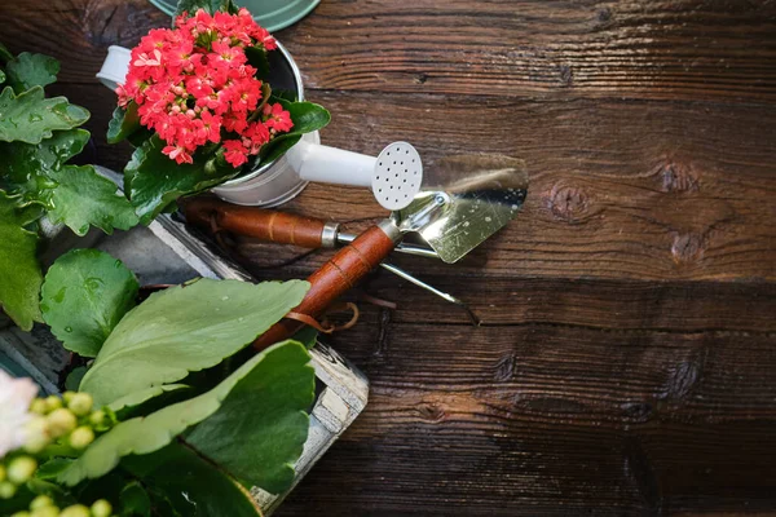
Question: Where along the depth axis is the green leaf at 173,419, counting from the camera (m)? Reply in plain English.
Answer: In camera coordinates, the green leaf at 173,419 has a depth of 0.642m.

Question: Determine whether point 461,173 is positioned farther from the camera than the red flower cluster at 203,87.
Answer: yep

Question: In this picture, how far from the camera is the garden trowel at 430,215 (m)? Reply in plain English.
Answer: The garden trowel at 430,215 lies at roughly 0.921m from the camera.

